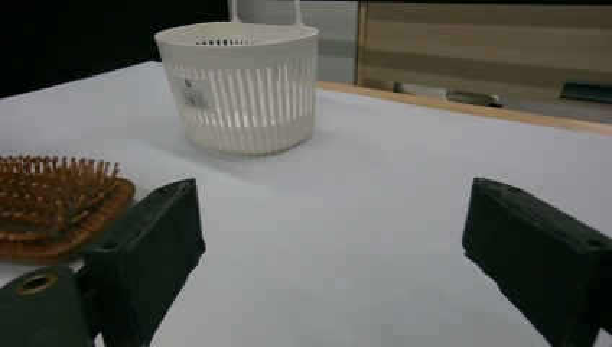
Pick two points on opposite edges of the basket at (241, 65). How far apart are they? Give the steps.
True span ≈ 13.6 cm
Edge pixels: (175, 100), (316, 56)
Span in the image = √((316 − 175)² + (100 − 56)²) = 148 px
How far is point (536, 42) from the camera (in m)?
1.11
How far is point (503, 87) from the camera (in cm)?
123.3
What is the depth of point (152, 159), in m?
0.30
